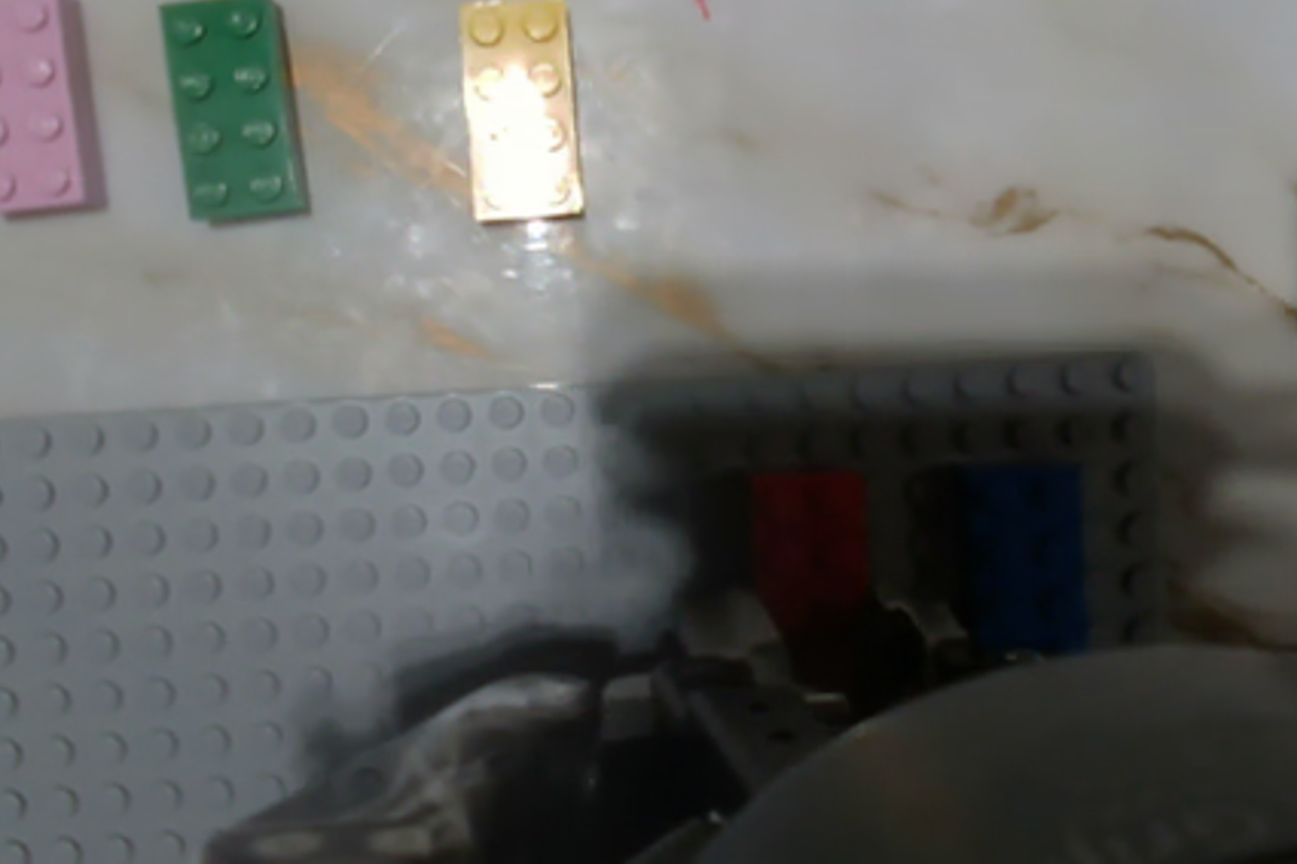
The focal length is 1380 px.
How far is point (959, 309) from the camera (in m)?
0.215
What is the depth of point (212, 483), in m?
0.212
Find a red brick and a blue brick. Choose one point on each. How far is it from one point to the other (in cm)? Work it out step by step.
Red brick: pixel (816, 538), depth ~ 20.8 cm
Blue brick: pixel (1029, 551), depth ~ 20.5 cm
Gap across the image ~ 3.1 cm
Depth gap = 20.8 - 20.5 = 0.3 cm
Total distance = sqrt(gap across the image**2 + depth gap**2) = sqrt(3.1**2 + 0.3**2) = 3.1 cm
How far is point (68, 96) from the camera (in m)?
0.205
